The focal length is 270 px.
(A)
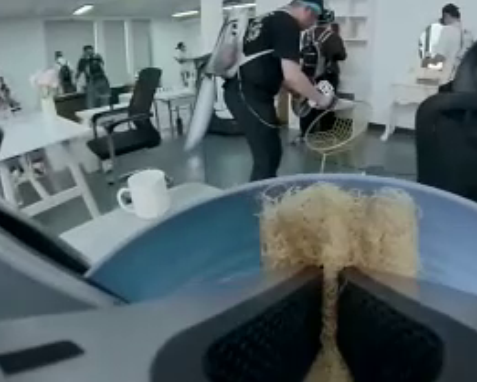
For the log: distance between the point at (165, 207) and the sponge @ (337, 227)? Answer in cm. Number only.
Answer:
64
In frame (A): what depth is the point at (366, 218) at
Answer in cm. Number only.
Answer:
10
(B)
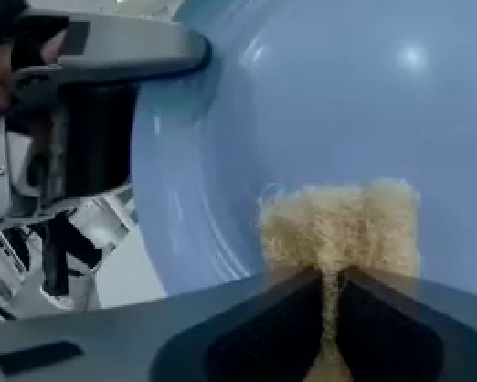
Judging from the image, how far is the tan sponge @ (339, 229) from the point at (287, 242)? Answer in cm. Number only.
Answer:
2
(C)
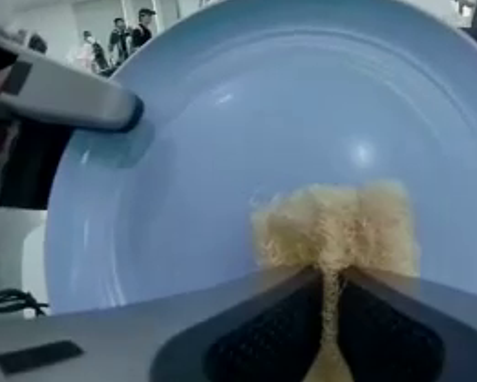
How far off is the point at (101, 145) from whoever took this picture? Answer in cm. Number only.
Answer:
18
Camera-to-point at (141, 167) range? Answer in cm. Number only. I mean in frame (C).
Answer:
19
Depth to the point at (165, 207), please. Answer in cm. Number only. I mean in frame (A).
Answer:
71
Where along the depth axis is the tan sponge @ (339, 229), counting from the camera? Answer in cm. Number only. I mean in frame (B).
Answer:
11
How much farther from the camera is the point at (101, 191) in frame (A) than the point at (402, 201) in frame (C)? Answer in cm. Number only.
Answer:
230
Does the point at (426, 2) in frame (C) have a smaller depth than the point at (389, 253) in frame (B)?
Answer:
no
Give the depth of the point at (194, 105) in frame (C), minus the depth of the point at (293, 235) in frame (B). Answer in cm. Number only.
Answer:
5
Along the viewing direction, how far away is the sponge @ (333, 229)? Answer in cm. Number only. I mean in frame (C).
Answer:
10
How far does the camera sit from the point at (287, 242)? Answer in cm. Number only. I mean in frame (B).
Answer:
12
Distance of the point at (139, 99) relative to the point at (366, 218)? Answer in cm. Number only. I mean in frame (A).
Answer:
243
